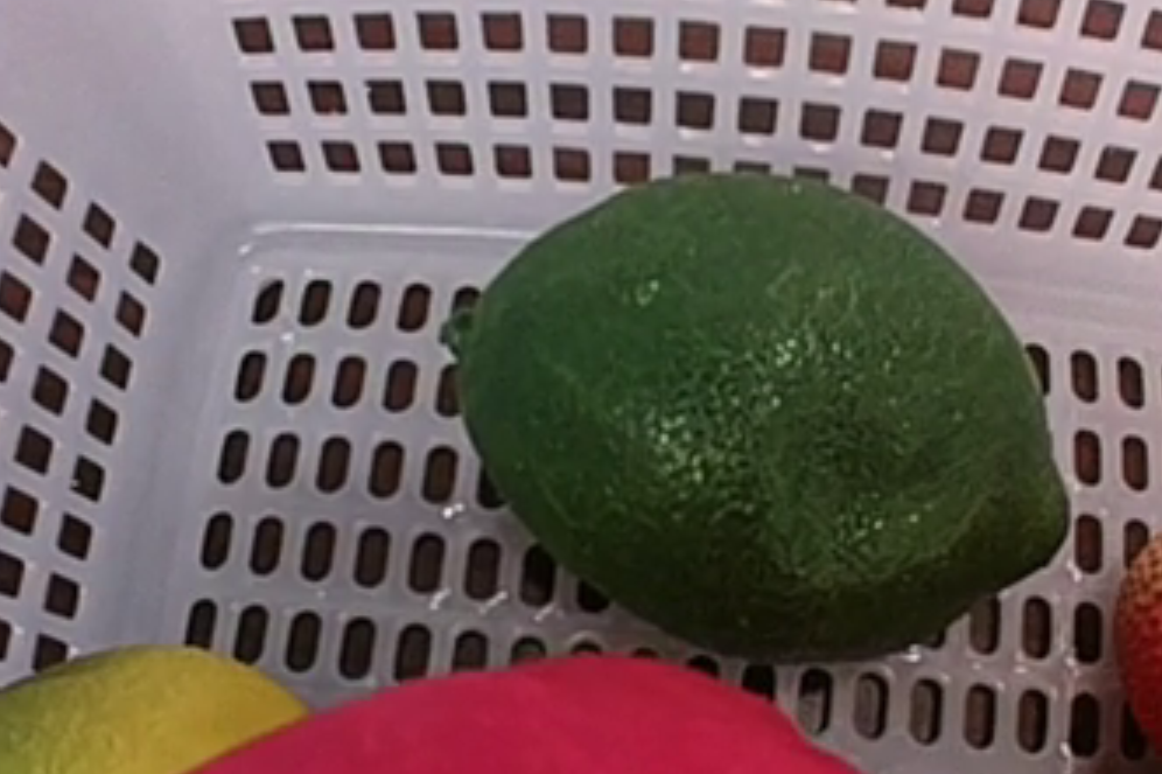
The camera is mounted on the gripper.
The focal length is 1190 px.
If I pad the canvas so the white perforated basket @ (92,155) ends up centred, which side needs no padding, right or left?
right
Is the white perforated basket @ (92,155) more or less of a hazard to an arm working on the left side of the view than to one on the right?
more
Assuming x increases rightward, does the yellow-green fruit @ (78,744) have a larger x-coordinate than the image's centre pixel?
no
To make the yellow-green fruit @ (78,744) bump the green fruit @ (747,401) by a sideways shove, should the shove go rightward or leftward, as the camera sees it?
rightward
